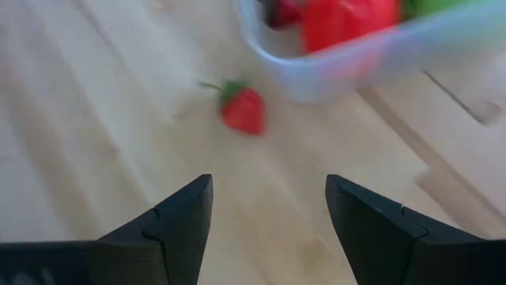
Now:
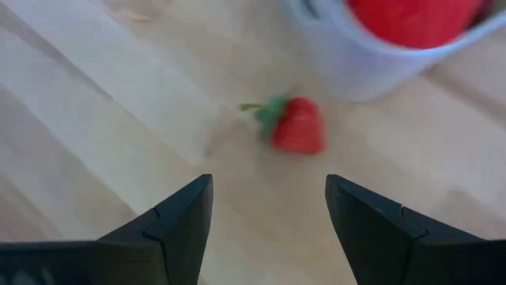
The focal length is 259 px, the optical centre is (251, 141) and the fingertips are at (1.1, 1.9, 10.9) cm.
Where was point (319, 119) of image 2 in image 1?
[260, 105]
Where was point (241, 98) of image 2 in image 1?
[201, 75]
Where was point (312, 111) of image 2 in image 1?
[256, 98]
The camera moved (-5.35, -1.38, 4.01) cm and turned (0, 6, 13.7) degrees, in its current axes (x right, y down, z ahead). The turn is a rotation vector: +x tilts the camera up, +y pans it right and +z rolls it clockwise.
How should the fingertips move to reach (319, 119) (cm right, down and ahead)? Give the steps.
In image 1: (260, 105)
Lens distortion: small
Without the rotation = (260, 105) rotated by (0, -6, -13.7) degrees = (224, 107)
Parallax in x = 224 - 319 = -95 px
Pixels from centre = 224 - 251 = -27 px
Depth = (focal length · move right - pixels from centre · move ahead) / parallax = (259 · (-5.35) - (-27) · 4.01) / (-95) = (-1385.65 - (-108.27)) / (-95) = -1277.38 / (-95) = 13.4 cm
Right of the camera = (x - centre x) · depth / focal length = (319 - 251) · 13.4 / 259 = 3.5 cm
Down from the camera = (y - centre y) · depth / focal length = (119 - 141) · 13.4 / 259 = -1.1 cm
From the fingertips = (right, down, depth) - fingertips = (3.5, -1.1, 13.4) - (1.1, 1.9, 10.9) = (2.4, -3.0, 2.5) cm
Between the fingers? no
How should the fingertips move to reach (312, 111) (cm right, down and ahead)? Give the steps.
In image 1: (256, 98)
Lens distortion: small
Without the rotation = (256, 98) rotated by (0, -6, -13.7) degrees = (219, 101)
Parallax in x = 219 - 312 = -93 px
Pixels from centre = 219 - 251 = -32 px
Depth = (focal length · move right - pixels from centre · move ahead) / parallax = (259 · (-5.35) - (-32) · 4.01) / (-93) = (-1385.65 - (-128.32)) / (-93) = -1257.33 / (-93) = 13.5 cm
Right of the camera = (x - centre x) · depth / focal length = (312 - 251) · 13.5 / 259 = 3.2 cm
Down from the camera = (y - centre y) · depth / focal length = (111 - 141) · 13.5 / 259 = -1.6 cm
From the fingertips = (right, down, depth) - fingertips = (3.2, -1.6, 13.5) - (1.1, 1.9, 10.9) = (2.1, -3.5, 2.6) cm
Between the fingers? no
